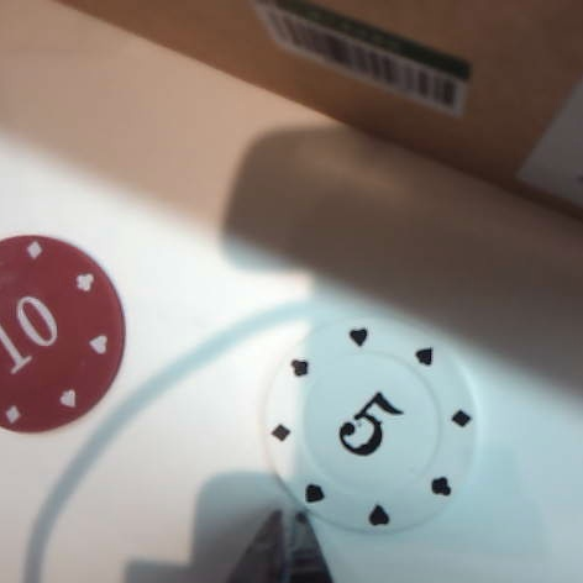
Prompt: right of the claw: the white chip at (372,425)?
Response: yes

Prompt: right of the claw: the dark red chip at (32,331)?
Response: no

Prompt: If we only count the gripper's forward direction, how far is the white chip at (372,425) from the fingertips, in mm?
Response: Around 14 millimetres to go.

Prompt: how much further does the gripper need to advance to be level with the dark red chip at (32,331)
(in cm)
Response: 2.8 centimetres in the pointing direction.

